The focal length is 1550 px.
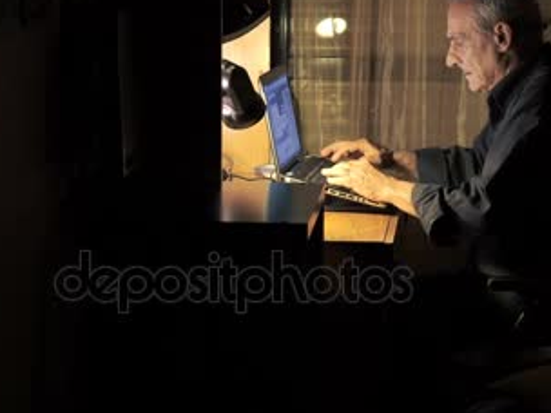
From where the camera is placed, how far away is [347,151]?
490cm

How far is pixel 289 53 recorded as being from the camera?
589cm

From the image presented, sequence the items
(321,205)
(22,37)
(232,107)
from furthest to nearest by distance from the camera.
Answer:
(232,107) → (321,205) → (22,37)

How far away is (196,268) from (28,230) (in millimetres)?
383

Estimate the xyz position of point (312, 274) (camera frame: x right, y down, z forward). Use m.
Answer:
(0.08, 0.14, 3.24)

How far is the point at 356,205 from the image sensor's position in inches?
176

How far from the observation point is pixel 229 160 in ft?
15.4

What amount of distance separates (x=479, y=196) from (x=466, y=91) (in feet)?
5.80

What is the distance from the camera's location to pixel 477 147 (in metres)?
4.70

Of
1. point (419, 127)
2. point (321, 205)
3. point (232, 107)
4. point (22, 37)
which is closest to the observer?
point (22, 37)

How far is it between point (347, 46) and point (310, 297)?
2.83 m

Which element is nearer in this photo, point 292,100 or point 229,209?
point 229,209

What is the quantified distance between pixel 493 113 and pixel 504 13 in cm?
29

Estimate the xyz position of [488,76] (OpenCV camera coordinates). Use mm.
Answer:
(609, -371, 4452)

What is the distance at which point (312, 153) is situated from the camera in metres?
5.91

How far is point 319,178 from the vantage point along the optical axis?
4.56 metres

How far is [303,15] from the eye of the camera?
5.86m

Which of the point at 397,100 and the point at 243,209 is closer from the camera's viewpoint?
the point at 243,209

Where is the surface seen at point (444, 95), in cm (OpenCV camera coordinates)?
(64, -42, 585)

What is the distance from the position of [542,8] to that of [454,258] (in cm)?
102

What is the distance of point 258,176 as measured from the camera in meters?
4.65

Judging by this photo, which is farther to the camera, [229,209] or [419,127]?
[419,127]

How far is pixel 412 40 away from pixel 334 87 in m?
0.34
